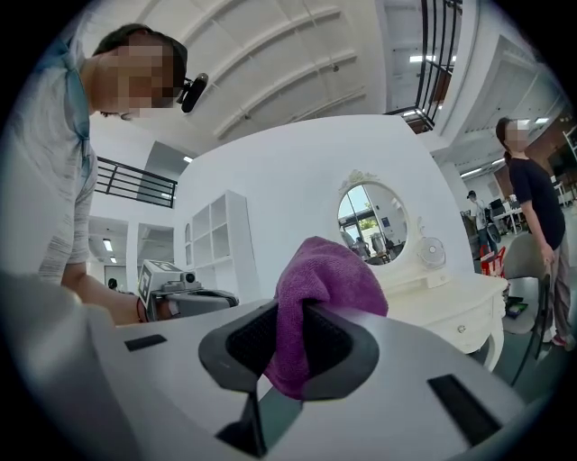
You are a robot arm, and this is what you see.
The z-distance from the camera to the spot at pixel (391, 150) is 78.9 cm.
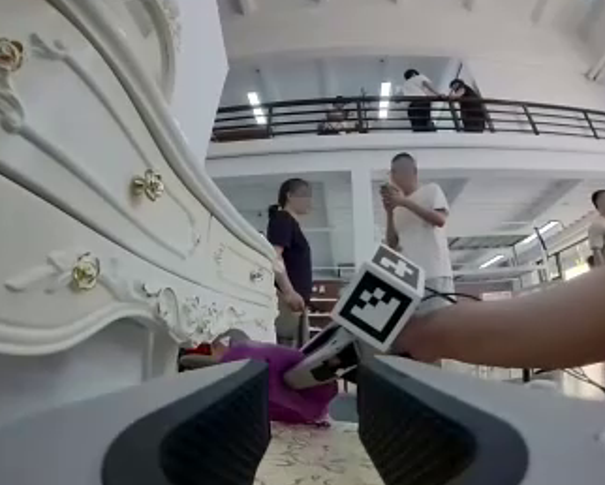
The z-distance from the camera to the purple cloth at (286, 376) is 32.5 cm.
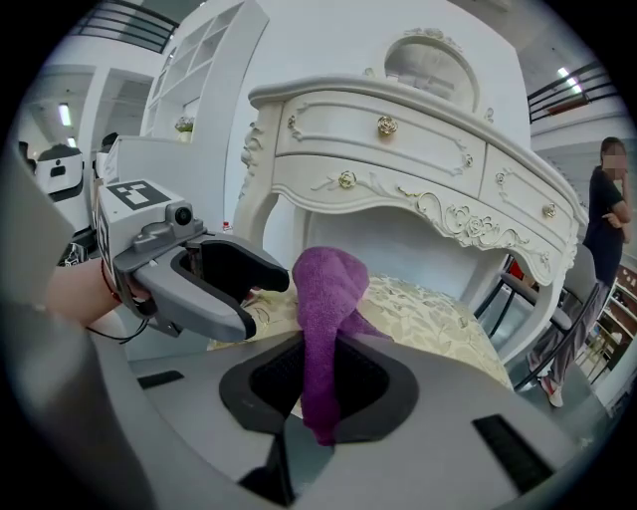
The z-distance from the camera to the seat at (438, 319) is 16.2 cm.
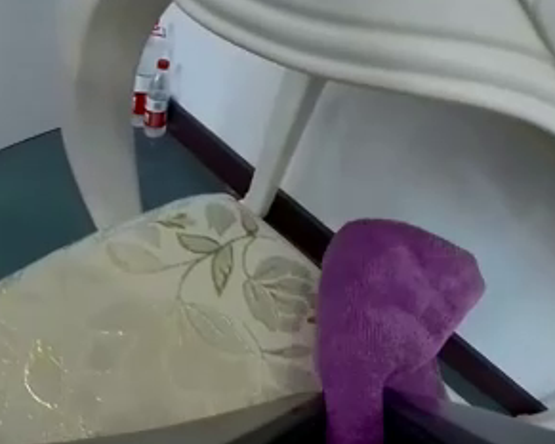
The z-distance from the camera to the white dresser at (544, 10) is 4.4 cm.
